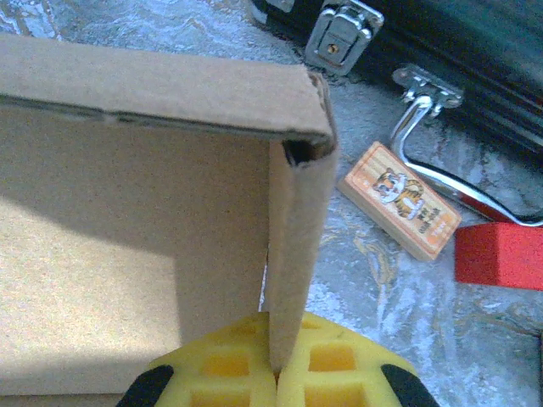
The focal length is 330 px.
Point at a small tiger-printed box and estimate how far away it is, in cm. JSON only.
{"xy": [399, 199], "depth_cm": 16.3}
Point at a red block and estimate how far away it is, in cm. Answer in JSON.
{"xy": [500, 255], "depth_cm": 15.0}
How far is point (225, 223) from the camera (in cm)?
9.5
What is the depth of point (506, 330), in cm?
17.6
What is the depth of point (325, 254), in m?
0.168
